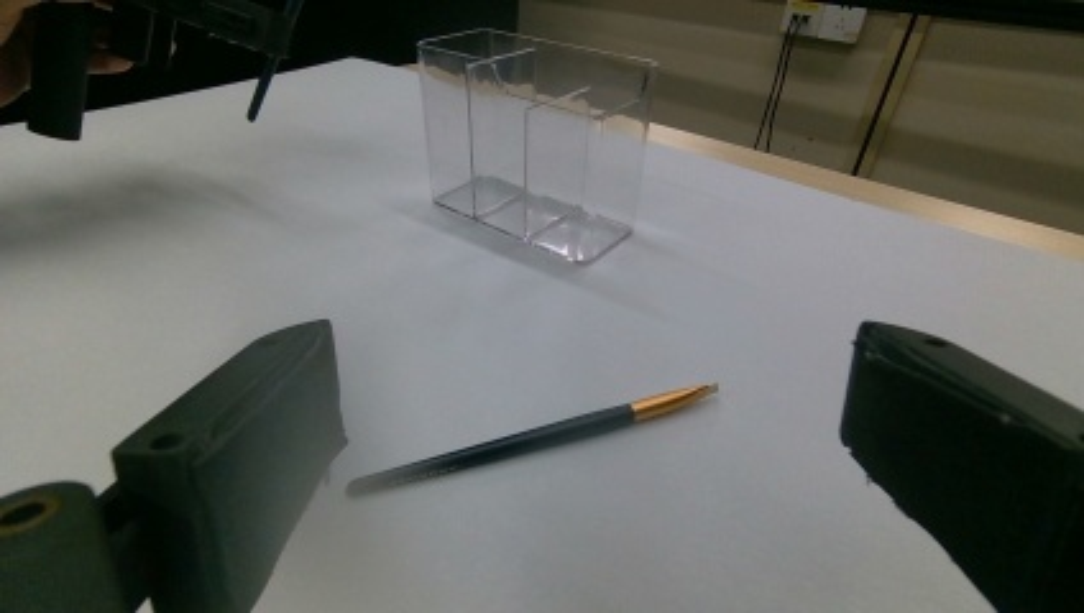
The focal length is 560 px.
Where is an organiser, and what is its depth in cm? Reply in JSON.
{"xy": [535, 103], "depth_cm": 27.8}
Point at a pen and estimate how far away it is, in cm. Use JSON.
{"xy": [591, 425], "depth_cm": 21.4}
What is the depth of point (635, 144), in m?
0.30
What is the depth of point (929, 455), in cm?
7.2
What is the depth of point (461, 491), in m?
0.19
